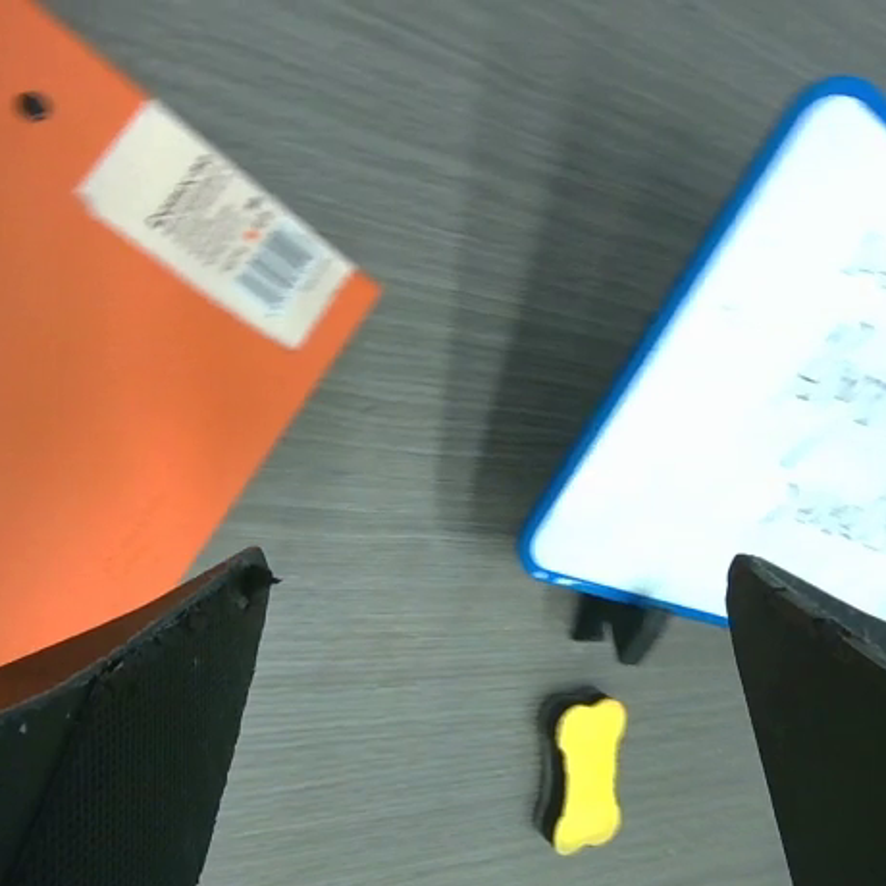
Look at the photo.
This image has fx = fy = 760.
> Suppose you drive the end effector forward by 20 cm. Would you still come up short of the orange board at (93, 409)? True or false?
false
> What is the forward (approach-axis) distance from the jaw tips to the whiteboard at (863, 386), in centimetres?
approx. 14.6 cm
> In this wrist-cam shot, is the orange board right of the fingers? True or false?
false
> Measure the sideways offset of the whiteboard from the jaws. Give it in centimetres.
right by 14.9 cm
